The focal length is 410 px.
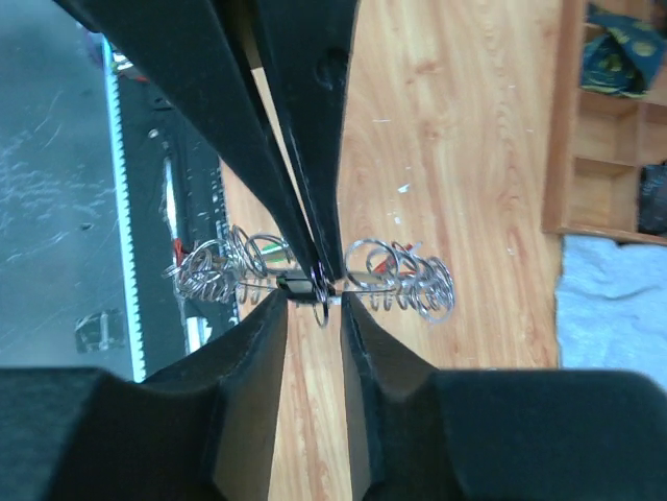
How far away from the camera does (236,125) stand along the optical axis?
9.1 cm

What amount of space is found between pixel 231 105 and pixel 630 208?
1.838ft

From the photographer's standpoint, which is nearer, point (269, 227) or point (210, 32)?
point (210, 32)

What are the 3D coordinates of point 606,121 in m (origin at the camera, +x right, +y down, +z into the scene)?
(0.370, -0.169, 0.539)

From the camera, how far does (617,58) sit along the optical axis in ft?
1.646

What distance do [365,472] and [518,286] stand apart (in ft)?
1.663

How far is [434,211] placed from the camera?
0.521 metres

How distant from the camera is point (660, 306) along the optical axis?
1.624 feet

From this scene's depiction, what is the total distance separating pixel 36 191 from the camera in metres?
0.495

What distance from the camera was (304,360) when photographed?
19.49 inches

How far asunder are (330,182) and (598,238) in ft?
1.649

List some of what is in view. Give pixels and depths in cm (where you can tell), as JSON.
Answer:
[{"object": "tray", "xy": [568, 125], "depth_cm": 49.4}, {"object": "keyring", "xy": [406, 280]}, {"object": "small ring", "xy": [318, 297]}, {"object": "cloth", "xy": [615, 303], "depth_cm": 49.3}]

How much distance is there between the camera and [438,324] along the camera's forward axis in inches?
19.92

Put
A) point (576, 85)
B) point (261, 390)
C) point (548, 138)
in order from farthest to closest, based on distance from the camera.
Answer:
1. point (548, 138)
2. point (576, 85)
3. point (261, 390)

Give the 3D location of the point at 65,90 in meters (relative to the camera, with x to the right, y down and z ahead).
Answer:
(-0.337, -0.200, 0.509)

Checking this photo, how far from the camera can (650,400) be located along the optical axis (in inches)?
1.27

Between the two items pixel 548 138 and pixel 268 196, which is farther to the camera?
pixel 548 138

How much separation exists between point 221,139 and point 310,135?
21mm
